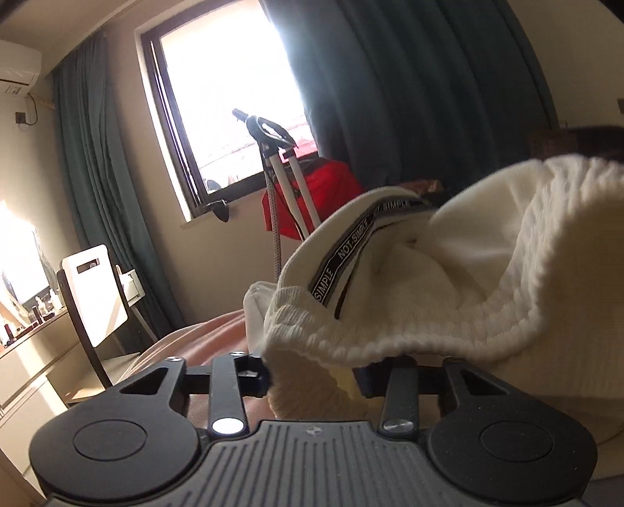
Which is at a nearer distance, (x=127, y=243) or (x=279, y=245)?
(x=279, y=245)

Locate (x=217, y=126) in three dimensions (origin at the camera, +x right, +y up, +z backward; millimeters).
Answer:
(-561, 836, -1453)

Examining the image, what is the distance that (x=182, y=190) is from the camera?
59.08 inches

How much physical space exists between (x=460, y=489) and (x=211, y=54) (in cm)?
196.5

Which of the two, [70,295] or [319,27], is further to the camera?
[319,27]

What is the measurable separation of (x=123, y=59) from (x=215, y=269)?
156.2 centimetres

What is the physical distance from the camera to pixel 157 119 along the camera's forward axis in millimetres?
1364

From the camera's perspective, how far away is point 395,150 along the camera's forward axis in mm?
1263

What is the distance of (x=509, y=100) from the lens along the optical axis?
3.834 ft

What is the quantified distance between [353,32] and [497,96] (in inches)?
34.09

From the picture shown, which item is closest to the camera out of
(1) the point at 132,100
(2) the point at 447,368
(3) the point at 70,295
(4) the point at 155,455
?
(4) the point at 155,455

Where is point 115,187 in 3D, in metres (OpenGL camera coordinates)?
(-1.152, 0.494, -1.334)

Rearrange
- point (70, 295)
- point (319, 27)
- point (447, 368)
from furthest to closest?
1. point (319, 27)
2. point (70, 295)
3. point (447, 368)

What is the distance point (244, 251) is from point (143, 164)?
820mm

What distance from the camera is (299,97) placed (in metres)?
1.244

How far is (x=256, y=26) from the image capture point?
48.67 inches

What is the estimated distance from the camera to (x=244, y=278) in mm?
1524

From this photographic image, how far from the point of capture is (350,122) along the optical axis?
4.032 feet

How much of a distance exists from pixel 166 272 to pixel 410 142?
1.504 metres

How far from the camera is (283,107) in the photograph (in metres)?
1.395

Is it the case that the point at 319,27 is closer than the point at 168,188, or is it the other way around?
the point at 319,27

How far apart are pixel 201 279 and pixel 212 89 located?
1122 mm

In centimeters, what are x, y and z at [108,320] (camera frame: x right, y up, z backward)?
(-84.9, -19.7, -96.0)
